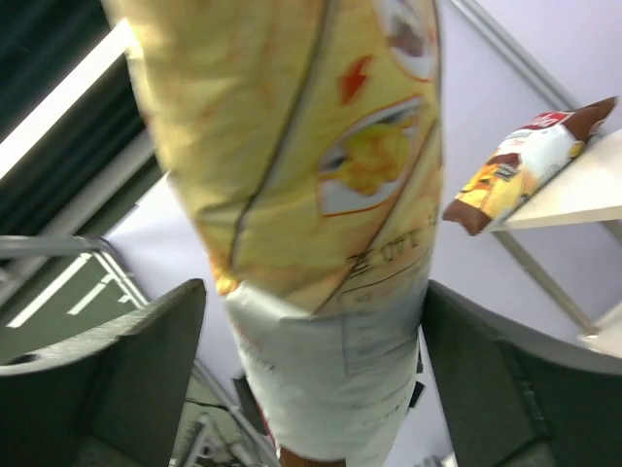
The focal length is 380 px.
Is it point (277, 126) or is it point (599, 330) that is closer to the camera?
point (277, 126)

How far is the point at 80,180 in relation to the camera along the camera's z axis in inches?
90.26

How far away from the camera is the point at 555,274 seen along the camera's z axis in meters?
0.823

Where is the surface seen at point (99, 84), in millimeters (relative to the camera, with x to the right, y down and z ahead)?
(-1119, -797, 1957)

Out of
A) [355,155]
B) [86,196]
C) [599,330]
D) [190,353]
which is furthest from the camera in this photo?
[86,196]

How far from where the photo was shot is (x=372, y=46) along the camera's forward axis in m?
0.078

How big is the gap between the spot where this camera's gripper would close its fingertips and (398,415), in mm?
64

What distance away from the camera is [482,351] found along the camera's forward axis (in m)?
0.092

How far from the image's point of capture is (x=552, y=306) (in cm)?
81.9

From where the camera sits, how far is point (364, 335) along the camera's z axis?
12.2 cm

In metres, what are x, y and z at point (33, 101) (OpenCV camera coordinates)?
(-1.339, -0.647, 1.790)

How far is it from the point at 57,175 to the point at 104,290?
3.397 feet

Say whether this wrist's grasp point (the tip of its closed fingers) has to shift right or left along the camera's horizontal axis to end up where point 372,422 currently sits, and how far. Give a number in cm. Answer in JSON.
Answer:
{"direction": "right", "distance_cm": 2.4}

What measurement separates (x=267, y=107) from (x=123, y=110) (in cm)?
248.7

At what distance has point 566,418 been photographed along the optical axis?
0.061 m

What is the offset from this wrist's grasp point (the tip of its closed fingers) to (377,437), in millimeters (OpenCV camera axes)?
(27, 61, 2)

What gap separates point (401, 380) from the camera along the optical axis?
0.143m

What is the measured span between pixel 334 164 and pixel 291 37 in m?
0.029

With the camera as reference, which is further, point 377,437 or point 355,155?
point 377,437

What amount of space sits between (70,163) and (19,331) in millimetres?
1552

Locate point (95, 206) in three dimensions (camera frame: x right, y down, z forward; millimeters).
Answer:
(-1382, -195, 2381)

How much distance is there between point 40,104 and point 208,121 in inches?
87.35

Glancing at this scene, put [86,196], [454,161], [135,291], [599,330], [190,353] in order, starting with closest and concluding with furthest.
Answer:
[190,353], [599,330], [454,161], [135,291], [86,196]

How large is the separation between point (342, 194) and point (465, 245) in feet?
2.683

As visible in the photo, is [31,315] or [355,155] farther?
[31,315]

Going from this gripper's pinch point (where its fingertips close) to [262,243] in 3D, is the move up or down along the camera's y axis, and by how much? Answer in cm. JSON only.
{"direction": "up", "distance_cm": 1.8}

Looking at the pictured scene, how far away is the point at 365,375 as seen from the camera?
0.133 m
